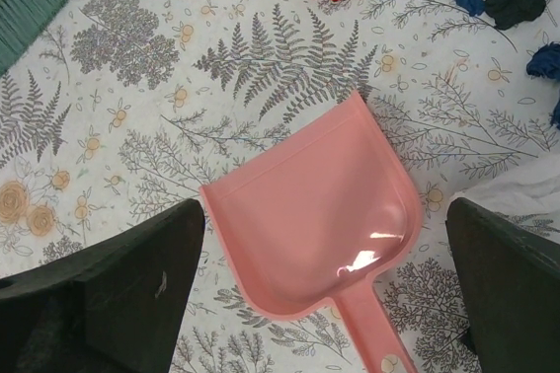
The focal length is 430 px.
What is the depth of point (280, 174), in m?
0.33
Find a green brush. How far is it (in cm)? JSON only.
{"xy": [7, 2], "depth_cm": 42.9}
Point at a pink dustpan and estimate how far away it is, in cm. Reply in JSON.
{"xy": [315, 209], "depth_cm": 32.0}
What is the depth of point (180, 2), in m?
0.39
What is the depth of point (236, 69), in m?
0.36
